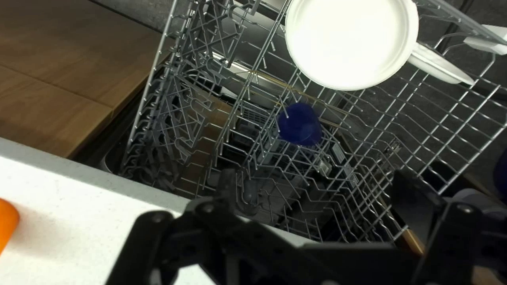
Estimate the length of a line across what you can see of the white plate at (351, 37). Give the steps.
Actual size ~ 17.5 cm
Opposite edges: (287, 45), (414, 45)
Size in the image = 414 - 287 = 127 px
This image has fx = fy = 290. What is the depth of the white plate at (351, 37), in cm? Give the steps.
Depth = focal length * actual size / size in the image = 290 * 17.5 / 127 = 40.0 cm
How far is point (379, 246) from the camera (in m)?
0.10
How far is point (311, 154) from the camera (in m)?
0.65
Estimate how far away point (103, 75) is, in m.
0.57
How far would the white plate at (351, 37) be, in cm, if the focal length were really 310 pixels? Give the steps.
Depth = focal length * actual size / size in the image = 310 * 17.5 / 127 = 42.7 cm
